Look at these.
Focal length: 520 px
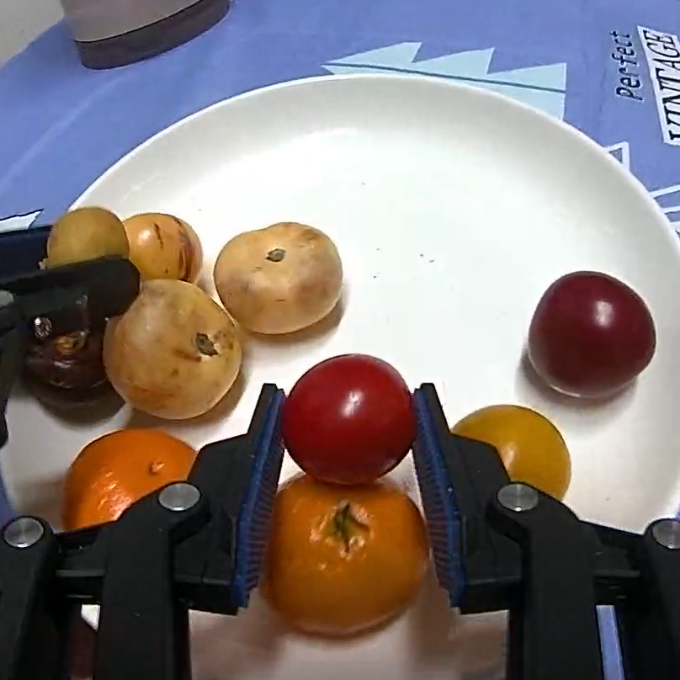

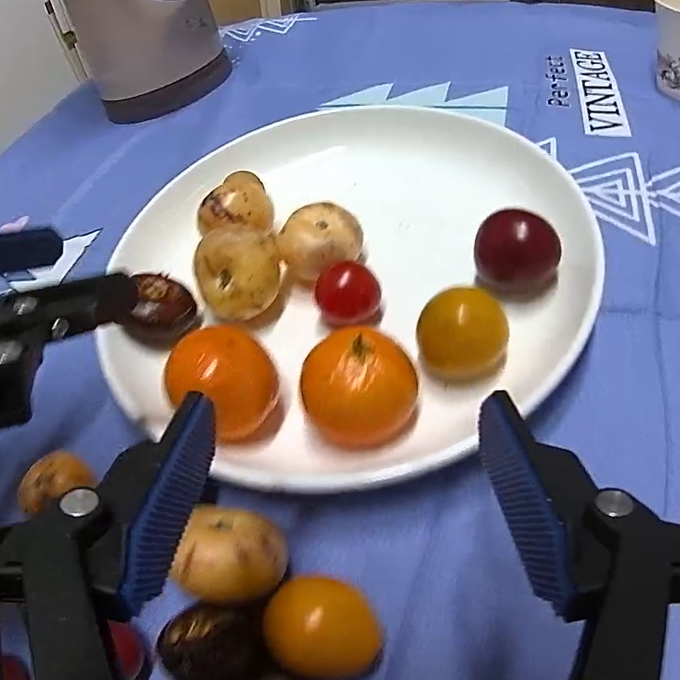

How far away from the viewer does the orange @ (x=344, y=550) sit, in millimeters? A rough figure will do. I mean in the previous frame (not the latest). Around 105 millimetres.
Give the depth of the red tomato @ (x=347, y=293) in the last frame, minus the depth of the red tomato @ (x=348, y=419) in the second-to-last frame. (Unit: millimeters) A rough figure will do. 128 millimetres.
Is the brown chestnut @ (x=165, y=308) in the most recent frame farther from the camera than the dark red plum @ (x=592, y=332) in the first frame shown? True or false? True.
